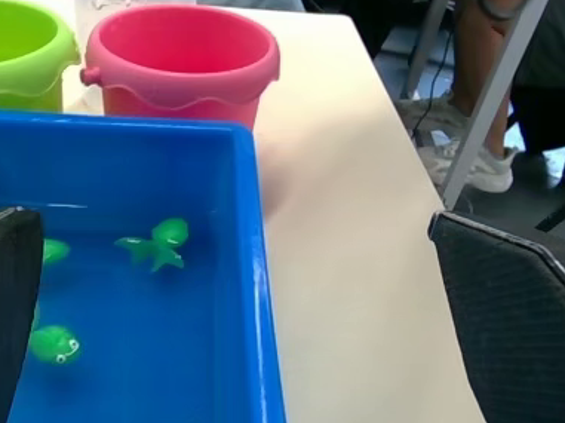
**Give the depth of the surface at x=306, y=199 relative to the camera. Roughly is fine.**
~41 centimeters

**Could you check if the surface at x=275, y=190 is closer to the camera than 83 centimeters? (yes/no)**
yes

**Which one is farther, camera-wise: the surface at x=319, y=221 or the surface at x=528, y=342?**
the surface at x=319, y=221

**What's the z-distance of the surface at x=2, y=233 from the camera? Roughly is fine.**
~7 centimeters

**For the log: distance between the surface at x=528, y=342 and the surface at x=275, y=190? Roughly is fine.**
~33 centimeters

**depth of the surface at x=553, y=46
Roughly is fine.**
~134 centimeters

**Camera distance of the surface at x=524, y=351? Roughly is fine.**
~8 centimeters

